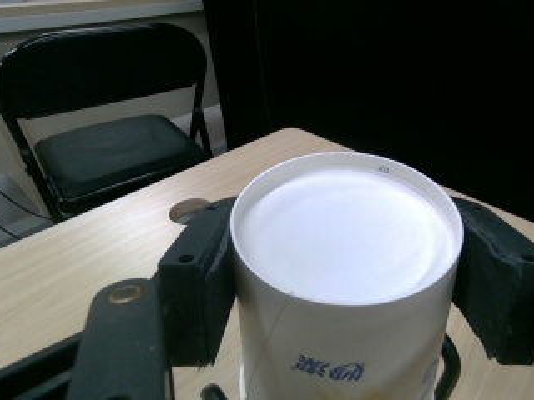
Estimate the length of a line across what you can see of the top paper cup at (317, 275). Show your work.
Physical span ≈ 4.8 cm
Edges: (236, 275), (454, 275)
Apparent span = 454 - 236 = 218 px
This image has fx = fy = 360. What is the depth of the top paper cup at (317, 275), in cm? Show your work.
Distance = focal length × physical span / apparent span = 360 × 4.8 / 218 = 7.9 cm
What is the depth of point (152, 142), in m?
1.045
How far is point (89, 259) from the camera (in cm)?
34.8
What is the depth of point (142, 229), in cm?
38.7
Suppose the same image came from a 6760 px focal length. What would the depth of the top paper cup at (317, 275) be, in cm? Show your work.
Distance = focal length × physical span / apparent span = 6760 × 4.8 / 218 = 148.8 cm
